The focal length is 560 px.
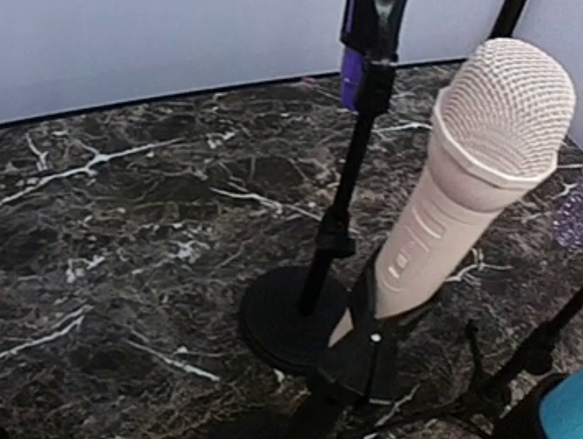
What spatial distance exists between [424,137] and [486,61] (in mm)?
627

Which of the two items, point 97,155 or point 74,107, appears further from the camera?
point 74,107

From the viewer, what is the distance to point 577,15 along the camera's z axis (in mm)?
893

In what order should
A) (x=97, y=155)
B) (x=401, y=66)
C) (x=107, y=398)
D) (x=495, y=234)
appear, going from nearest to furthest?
(x=107, y=398) → (x=97, y=155) → (x=495, y=234) → (x=401, y=66)

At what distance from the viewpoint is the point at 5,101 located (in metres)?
0.615

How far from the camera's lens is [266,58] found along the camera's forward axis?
787mm

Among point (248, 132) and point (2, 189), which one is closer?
point (2, 189)

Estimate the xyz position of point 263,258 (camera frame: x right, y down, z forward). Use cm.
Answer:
(-2.8, 3.9, 56.6)

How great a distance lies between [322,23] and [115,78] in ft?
1.032

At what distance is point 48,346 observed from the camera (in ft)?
1.444

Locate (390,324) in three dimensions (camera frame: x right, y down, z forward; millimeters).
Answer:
(46, 49, 258)

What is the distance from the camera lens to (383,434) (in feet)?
1.514

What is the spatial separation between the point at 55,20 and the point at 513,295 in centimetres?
61.0

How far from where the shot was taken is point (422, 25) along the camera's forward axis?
2.995 ft

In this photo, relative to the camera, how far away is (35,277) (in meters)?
0.483

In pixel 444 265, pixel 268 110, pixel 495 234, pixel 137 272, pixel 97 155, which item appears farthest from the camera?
pixel 268 110

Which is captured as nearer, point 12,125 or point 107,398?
point 107,398

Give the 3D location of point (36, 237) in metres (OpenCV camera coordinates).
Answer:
(-0.248, 0.020, 0.512)

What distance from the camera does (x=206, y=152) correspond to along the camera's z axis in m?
0.657

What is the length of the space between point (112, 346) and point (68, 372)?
4.6 cm

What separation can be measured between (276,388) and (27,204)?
0.312 m

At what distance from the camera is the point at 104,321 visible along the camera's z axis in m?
0.471

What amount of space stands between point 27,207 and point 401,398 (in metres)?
0.412
